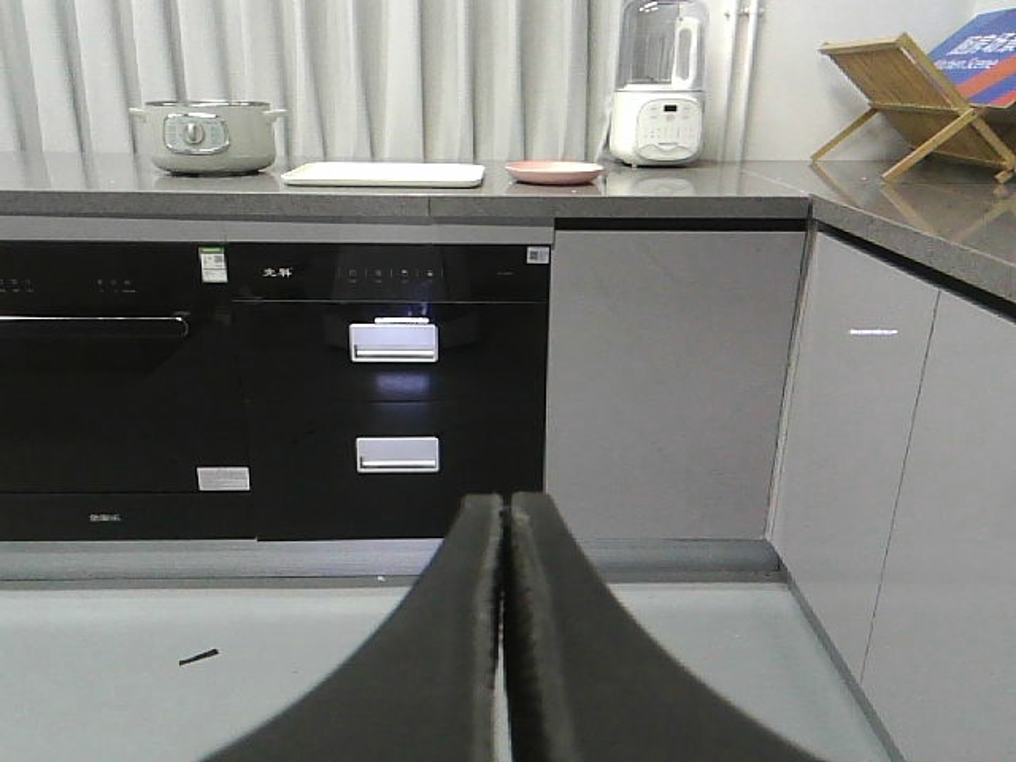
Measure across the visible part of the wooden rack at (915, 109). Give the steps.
Real span ≈ 21.9 cm
Opposite edges: (914, 165), (917, 46)
Span in pixels = sqrt((917 - 914)^2 + (165 - 46)^2) = 119 px
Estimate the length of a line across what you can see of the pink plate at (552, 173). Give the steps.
Real span ≈ 18.4 cm
Opposite edges: (508, 173), (602, 173)
Span in pixels = 602 - 508 = 94 px
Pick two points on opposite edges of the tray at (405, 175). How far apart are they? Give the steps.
Real span ≈ 38.5 cm
Opposite edges: (283, 175), (483, 175)
Span in pixels = 483 - 283 = 200 px
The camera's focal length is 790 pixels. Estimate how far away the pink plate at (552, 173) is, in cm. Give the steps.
Depth = focal length * real span / span in pixels = 790 * 18.4 / 94 = 154.6 cm
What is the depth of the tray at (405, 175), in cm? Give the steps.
Depth = focal length * real span / span in pixels = 790 * 38.5 / 200 = 152.1 cm
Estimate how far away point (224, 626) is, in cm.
154.8
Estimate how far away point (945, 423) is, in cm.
99.5
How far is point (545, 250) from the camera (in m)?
1.44
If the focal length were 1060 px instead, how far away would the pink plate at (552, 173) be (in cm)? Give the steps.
Depth = focal length * real span / span in pixels = 1060 * 18.4 / 94 = 207.5 cm
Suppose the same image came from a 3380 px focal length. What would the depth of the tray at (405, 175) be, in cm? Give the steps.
Depth = focal length * real span / span in pixels = 3380 * 38.5 / 200 = 650.6 cm
